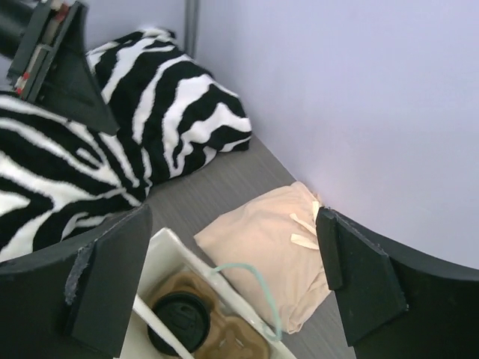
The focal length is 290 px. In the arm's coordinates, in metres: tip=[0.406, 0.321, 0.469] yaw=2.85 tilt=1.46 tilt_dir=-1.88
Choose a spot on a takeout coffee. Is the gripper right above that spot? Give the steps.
Takeout coffee: pixel (180, 321)
Spot straight below the gripper: (190, 313)
Offset right in the image ≈ -0.012 m
Offset up in the image ≈ -0.010 m
Image right, in the arm's axes = (cos(yaw), sin(yaw)) = (cos(2.85), sin(2.85)) = (-0.958, 0.287)
Image up, in the arm's axes = (-sin(yaw), cos(yaw)) = (-0.287, -0.958)
Move = offset right · image right + offset up · image up = -0.012 · (-0.958, 0.287) + (-0.010) · (-0.287, -0.958) = (0.014, 0.006) m
Target = tip + move = (0.406, 0.321) + (0.014, 0.006) = (0.420, 0.327) m
Distance to move = √(0.014² + 0.006²) = 0.015 m
Lined up (within 0.02 m)? 0.015 < 0.02, so yes
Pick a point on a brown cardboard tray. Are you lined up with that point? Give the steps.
Brown cardboard tray: pixel (239, 337)
Spot straight below the gripper: (190, 313)
Offset right in the image ≈ 0.093 m
Offset up in the image ≈ -0.019 m
Image right, in the arm's axes = (cos(yaw), sin(yaw)) = (cos(2.85), sin(2.85)) = (-0.958, 0.287)
Image up, in the arm's axes = (-sin(yaw), cos(yaw)) = (-0.287, -0.958)
Move = offset right · image right + offset up · image up = 0.093 · (-0.958, 0.287) + (-0.019) · (-0.287, -0.958) = (-0.084, 0.045) m
Target = tip + move = (0.406, 0.321) + (-0.084, 0.045) = (0.322, 0.366) m
Distance to move = √((-0.084)² + 0.045²) = 0.095 m
Lined up (within 0.02 m)? 0.095 ≥ 0.02, so no
